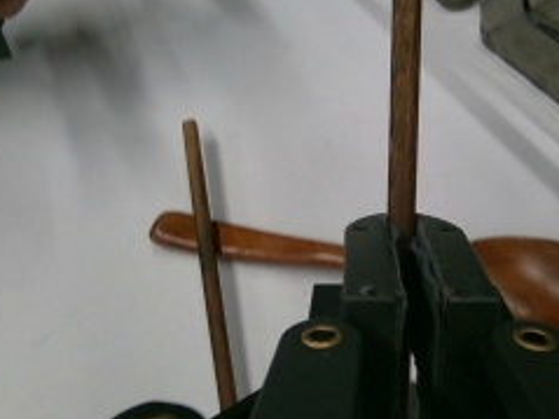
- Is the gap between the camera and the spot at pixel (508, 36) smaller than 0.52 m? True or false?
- True.
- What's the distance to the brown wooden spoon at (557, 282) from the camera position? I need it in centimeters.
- It's about 13.8 cm away.
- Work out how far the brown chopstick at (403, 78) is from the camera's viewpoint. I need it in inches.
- Close to 3.5 in.
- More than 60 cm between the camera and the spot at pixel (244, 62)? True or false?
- False.
